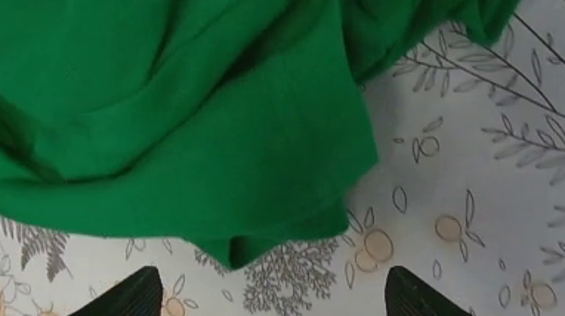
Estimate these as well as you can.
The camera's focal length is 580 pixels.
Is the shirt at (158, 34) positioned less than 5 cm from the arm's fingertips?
nope
